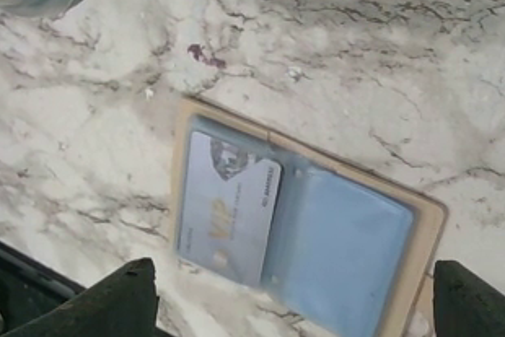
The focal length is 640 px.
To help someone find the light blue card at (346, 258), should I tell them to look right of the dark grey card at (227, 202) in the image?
Yes
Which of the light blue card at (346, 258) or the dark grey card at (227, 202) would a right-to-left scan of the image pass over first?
The light blue card
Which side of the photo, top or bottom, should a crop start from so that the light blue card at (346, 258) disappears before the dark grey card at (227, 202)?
Bottom
